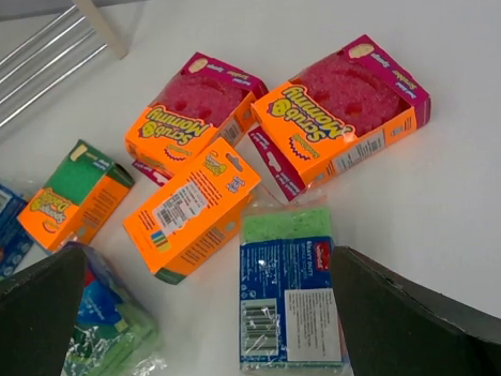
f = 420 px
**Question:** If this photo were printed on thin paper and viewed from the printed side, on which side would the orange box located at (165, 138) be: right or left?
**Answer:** left

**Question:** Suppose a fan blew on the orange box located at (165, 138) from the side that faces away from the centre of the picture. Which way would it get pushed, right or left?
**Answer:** right

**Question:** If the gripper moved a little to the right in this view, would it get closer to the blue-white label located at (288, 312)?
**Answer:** yes

